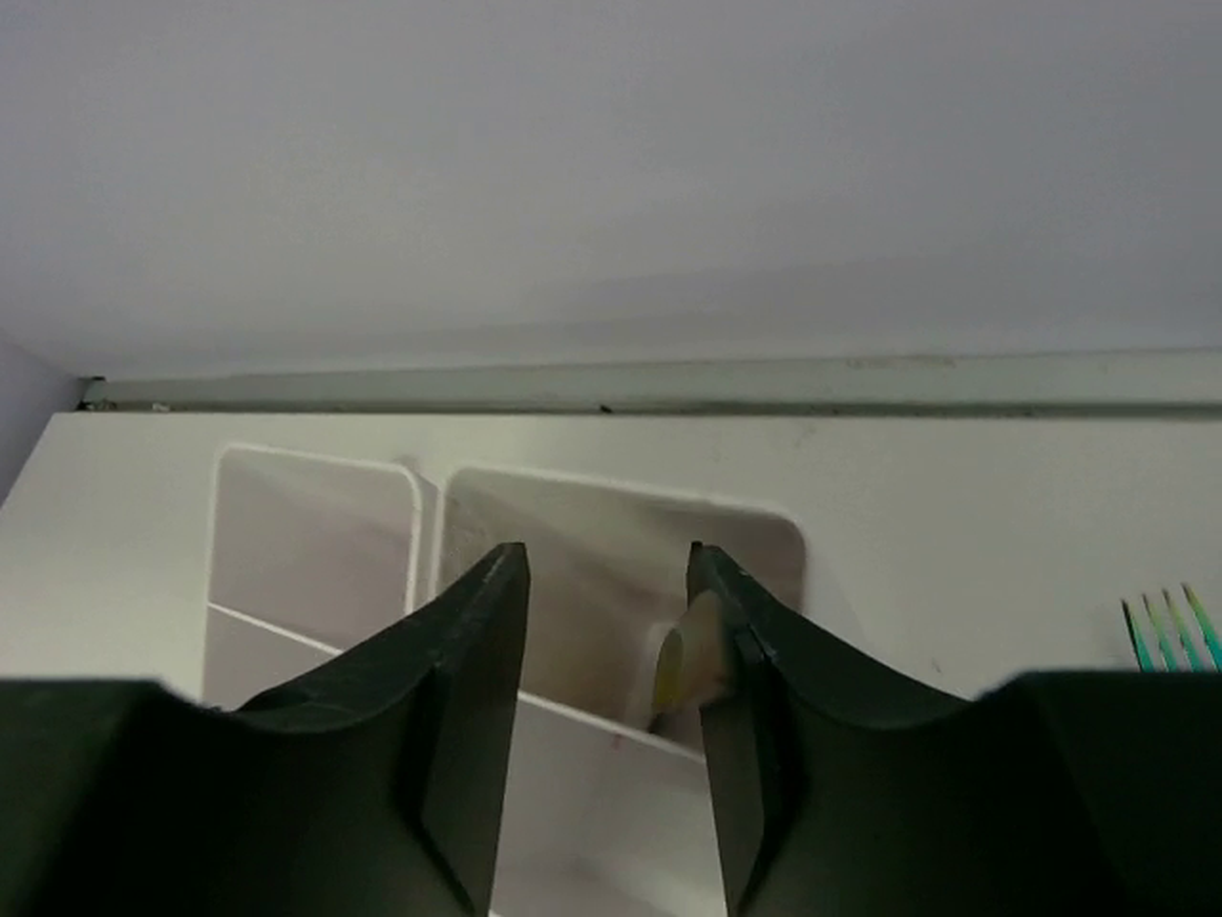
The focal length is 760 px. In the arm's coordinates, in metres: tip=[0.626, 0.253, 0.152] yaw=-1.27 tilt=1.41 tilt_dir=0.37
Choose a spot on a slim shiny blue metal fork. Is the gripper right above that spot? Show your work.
Slim shiny blue metal fork: at (1165, 616)
Spot straight below the gripper: (778, 704)
Error right in the image ≈ 0.118 m
Error up in the image ≈ 0.014 m
Image right, in the arm's axes = (cos(yaw), sin(yaw)) = (cos(-1.27), sin(-1.27)) = (0.296, -0.955)
Image up, in the arm's axes = (-sin(yaw), cos(yaw)) = (0.955, 0.296)
Move = error right × image right + error up × image up = 0.118 × (0.296, -0.955) + 0.014 × (0.955, 0.296) = (0.048, -0.109) m
Goal = tip + move = (0.626, 0.253) + (0.048, -0.109) = (0.674, 0.144) m
Distance to move = √(0.048² + (-0.109)²) = 0.119 m
Lined up (within 0.02 m)? 0.119 ≥ 0.02, so no
